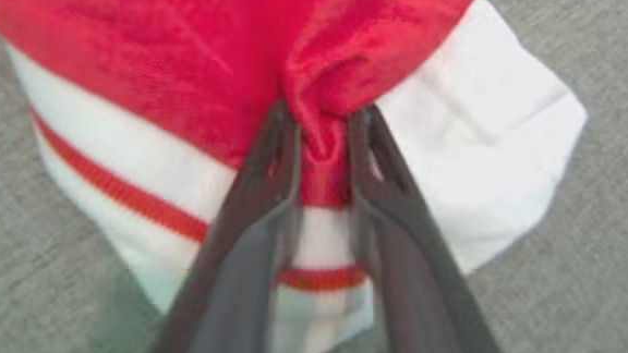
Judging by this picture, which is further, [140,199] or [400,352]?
[140,199]

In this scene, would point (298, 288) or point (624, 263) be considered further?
point (624, 263)

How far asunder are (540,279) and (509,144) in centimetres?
2.8

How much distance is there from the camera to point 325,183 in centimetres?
9.3

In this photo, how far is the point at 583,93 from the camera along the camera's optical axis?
0.121m

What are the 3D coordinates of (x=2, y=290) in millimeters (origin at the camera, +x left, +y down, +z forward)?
(49, 18, 86)

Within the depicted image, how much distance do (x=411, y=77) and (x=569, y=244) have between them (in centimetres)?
5.0

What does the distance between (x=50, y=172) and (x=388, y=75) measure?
0.061 m

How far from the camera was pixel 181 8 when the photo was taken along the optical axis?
88mm

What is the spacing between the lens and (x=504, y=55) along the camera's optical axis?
11.3cm

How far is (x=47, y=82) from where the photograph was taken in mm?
88

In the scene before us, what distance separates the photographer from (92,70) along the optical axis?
3.45 inches

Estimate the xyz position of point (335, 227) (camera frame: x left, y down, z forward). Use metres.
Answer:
(-0.004, 0.009, 0.096)

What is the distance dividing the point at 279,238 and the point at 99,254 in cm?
3.4

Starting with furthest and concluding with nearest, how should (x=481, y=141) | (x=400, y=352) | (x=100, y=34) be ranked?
1. (x=481, y=141)
2. (x=100, y=34)
3. (x=400, y=352)

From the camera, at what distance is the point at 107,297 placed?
9.1 centimetres

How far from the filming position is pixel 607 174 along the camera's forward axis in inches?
4.80

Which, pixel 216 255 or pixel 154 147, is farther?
pixel 154 147

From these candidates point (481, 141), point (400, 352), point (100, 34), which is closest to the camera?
point (400, 352)

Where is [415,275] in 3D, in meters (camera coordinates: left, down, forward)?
(-0.013, 0.012, 0.070)

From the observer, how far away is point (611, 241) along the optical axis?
0.121 metres

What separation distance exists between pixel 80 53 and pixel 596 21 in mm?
115

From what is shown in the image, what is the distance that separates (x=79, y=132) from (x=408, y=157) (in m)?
0.060
